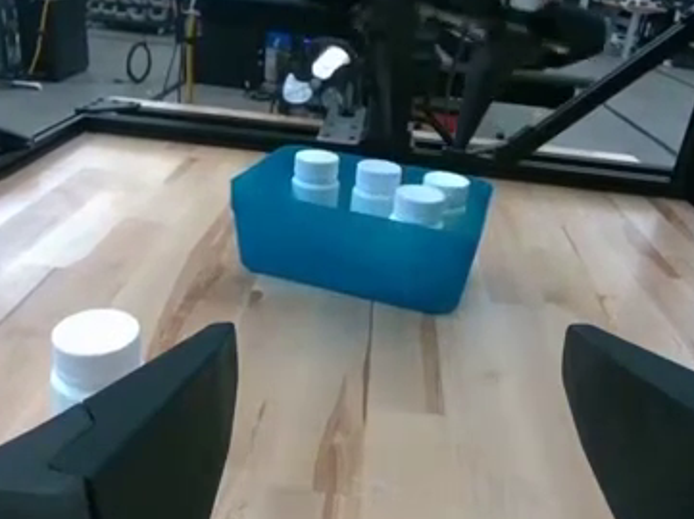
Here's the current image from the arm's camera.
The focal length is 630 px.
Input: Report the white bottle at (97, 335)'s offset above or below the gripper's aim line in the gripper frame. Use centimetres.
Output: 8.3 cm down
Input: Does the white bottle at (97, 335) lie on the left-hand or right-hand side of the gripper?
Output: left
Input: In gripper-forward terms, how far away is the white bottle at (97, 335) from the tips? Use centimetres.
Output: 15.9 cm
